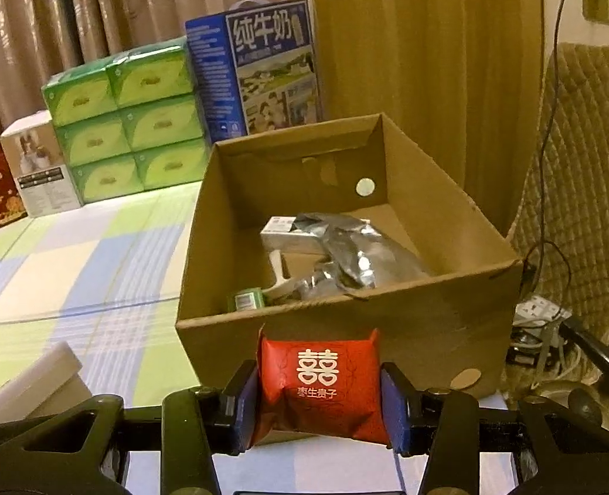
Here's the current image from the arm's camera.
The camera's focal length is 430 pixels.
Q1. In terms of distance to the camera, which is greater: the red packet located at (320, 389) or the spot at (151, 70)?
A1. The spot at (151, 70), I'd say.

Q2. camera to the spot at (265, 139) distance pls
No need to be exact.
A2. I'd estimate 53 cm.

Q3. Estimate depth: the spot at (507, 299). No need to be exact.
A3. 26 cm.

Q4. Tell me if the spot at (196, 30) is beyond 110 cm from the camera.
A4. No.

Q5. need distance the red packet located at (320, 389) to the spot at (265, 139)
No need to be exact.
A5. Approximately 44 cm.

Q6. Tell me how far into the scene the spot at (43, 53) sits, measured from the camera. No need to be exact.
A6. 138 cm.

